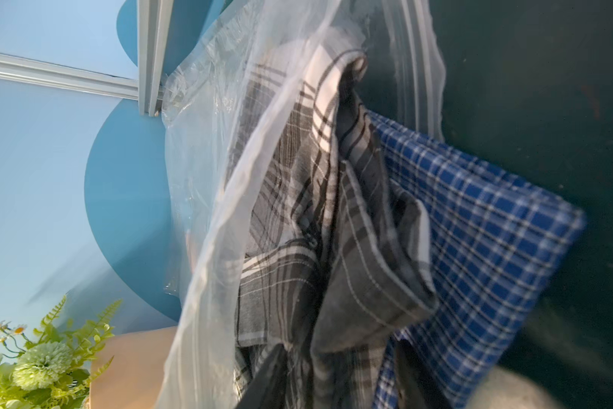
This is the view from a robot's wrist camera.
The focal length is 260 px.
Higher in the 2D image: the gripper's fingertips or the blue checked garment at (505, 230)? the blue checked garment at (505, 230)
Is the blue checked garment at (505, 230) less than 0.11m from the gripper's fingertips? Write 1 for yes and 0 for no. 1
